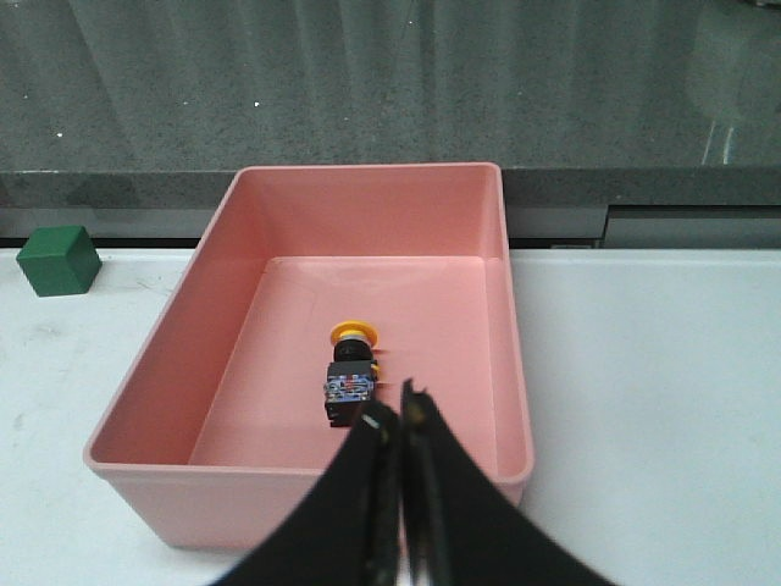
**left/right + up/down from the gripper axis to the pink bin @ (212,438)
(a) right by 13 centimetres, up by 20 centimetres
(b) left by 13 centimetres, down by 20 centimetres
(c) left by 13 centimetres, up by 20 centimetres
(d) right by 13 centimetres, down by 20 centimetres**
b

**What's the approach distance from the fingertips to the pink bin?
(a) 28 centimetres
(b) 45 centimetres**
a

